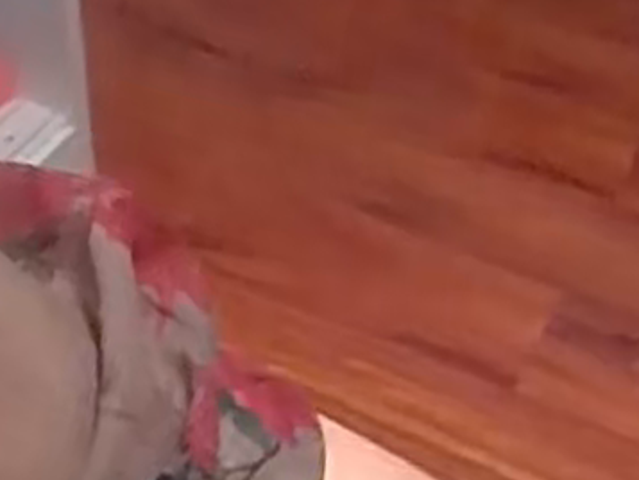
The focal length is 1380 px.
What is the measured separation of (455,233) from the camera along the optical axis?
4.710 feet

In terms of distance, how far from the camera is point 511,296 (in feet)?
4.594

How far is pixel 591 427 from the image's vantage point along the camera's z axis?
1.247m

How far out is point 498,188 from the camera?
4.790 ft

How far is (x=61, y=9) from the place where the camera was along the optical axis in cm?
133.2

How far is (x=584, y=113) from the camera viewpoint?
64.73 inches

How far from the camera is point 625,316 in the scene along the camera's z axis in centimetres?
138.3

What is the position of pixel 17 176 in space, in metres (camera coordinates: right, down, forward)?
(-0.072, -0.015, 0.332)

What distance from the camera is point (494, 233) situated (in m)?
1.433

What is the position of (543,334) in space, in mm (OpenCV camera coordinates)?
(220, 92, 1349)

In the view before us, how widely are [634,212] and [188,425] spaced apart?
1221mm

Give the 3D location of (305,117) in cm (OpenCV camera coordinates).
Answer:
(-1.6, -13.7, 153.3)

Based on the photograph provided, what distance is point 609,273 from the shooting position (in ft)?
4.650
